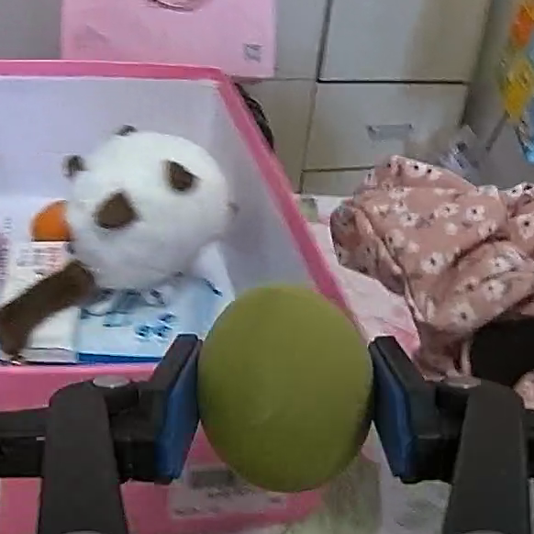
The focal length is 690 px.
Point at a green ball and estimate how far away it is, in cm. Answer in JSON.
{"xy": [283, 364], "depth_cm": 12.7}
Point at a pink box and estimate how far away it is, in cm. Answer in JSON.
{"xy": [4, 124], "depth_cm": 44.4}
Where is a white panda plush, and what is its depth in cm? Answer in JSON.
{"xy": [146, 203], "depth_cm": 31.4}
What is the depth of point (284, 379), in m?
0.126
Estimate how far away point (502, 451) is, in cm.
8.3
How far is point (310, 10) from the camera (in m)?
1.178
